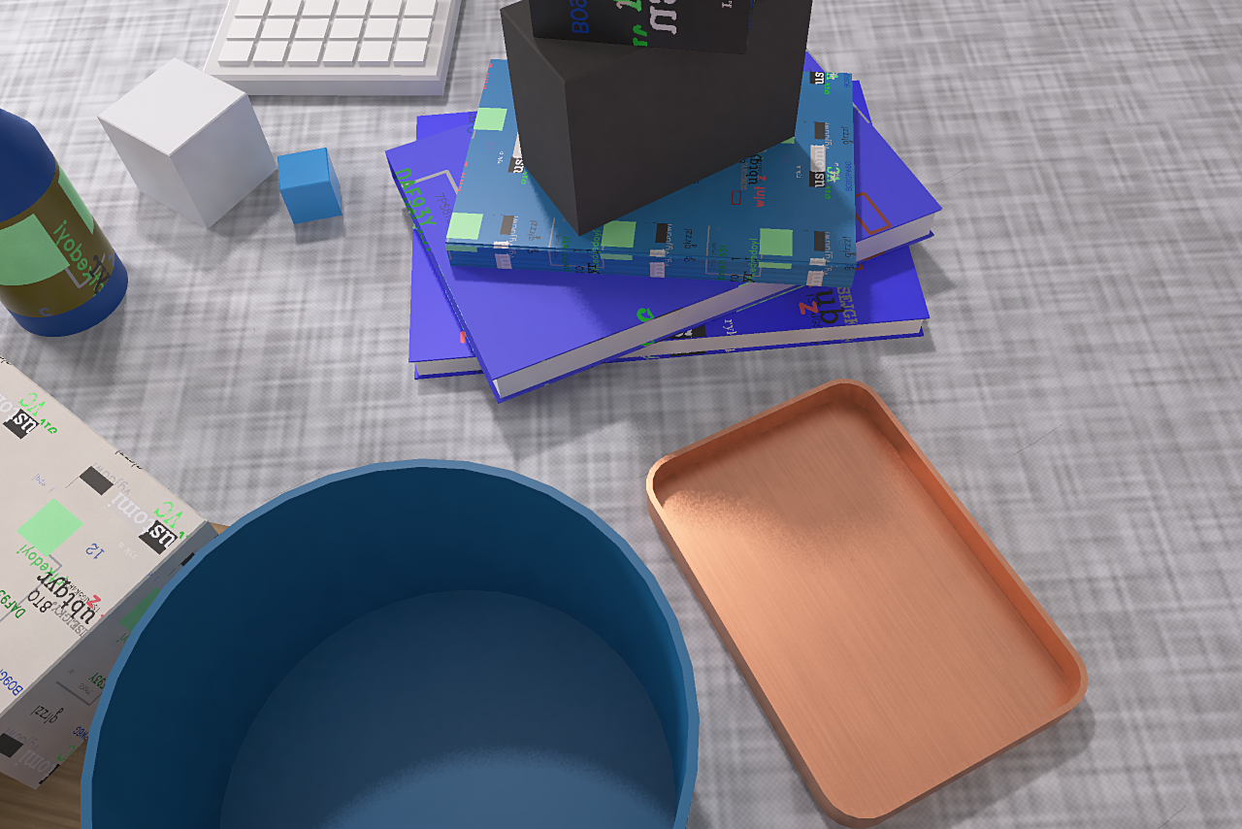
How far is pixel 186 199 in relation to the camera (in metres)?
0.518

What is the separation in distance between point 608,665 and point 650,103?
0.711 feet

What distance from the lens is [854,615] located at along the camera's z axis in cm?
40.9

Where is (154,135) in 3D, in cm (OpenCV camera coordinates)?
(-21.6, -12.9, 49.8)

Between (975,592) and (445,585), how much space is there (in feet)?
0.667

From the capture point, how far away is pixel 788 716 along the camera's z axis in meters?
0.389

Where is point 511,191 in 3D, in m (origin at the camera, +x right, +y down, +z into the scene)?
(-0.048, -0.098, 0.475)

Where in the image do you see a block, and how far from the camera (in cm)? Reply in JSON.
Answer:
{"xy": [309, 185], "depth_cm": 51.4}

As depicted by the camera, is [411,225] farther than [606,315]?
Yes

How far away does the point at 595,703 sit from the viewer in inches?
15.43

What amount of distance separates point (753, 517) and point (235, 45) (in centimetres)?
38.6

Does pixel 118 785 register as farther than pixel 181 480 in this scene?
No

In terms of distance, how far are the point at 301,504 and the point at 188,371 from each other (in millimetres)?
178

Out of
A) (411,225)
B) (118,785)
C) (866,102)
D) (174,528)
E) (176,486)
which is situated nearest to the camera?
(118,785)

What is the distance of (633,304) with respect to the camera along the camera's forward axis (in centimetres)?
45.7

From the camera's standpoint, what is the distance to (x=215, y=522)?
443 mm

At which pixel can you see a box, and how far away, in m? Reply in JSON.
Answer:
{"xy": [648, 110], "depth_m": 0.424}

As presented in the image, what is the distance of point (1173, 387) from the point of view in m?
0.463

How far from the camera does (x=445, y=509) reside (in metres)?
0.365
